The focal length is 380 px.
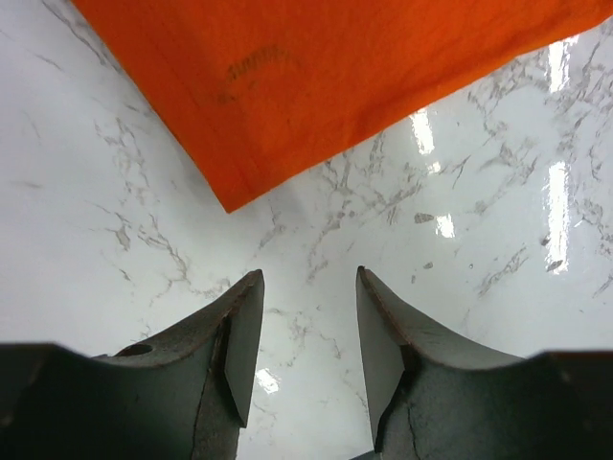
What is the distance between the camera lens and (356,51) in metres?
0.14

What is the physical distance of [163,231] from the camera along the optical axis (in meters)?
0.17

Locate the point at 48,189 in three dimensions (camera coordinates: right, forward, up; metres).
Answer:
(-0.106, 0.150, 0.017)

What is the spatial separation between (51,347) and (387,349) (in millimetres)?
69

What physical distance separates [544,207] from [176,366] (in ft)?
0.68

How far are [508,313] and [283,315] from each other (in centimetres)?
15.1

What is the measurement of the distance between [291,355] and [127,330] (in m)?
0.10

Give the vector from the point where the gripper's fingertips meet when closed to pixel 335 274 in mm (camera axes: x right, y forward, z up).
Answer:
(14, 53, -5)

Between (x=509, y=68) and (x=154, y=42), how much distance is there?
0.456 feet

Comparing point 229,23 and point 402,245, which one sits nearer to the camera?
point 229,23

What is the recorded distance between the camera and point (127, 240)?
0.17 metres

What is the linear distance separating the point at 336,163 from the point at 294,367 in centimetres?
14.0

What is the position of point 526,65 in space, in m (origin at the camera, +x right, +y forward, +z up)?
(0.090, 0.156, 0.070)

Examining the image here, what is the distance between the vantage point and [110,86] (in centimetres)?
13.4

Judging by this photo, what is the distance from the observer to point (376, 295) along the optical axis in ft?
0.38

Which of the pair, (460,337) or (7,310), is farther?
(7,310)

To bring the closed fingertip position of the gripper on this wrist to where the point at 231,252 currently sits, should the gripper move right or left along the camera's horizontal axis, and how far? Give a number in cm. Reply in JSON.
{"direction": "left", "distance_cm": 3.7}

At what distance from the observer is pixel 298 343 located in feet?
0.75

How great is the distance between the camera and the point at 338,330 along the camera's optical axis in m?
0.23

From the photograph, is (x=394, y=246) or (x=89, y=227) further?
(x=394, y=246)

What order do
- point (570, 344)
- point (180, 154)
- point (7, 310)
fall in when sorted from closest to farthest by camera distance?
point (180, 154) < point (7, 310) < point (570, 344)

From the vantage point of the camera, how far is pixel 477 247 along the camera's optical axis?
0.21m

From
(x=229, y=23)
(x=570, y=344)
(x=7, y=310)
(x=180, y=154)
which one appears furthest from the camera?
(x=570, y=344)

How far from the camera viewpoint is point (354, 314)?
8.74 inches

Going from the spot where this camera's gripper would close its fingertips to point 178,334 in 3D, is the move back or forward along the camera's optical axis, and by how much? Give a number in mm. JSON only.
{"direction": "back", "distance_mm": 66}

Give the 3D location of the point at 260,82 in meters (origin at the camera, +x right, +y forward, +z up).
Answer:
(-0.019, 0.139, 0.055)

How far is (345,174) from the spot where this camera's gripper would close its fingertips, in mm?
51
